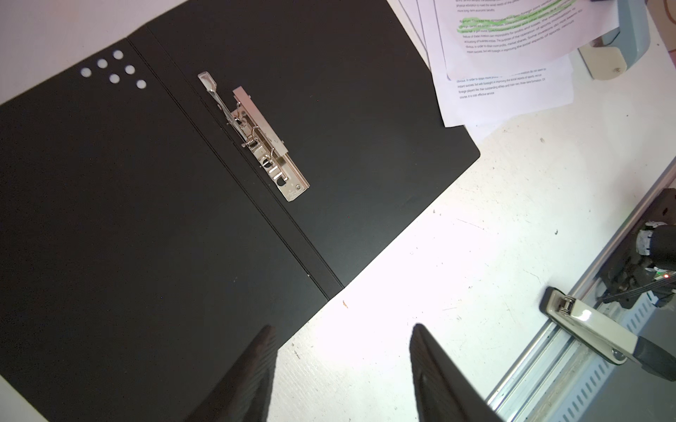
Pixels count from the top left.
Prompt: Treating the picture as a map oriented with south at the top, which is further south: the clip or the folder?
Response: The clip

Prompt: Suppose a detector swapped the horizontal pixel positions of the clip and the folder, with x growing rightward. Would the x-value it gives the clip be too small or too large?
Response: Too small

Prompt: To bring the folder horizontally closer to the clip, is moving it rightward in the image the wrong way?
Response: No

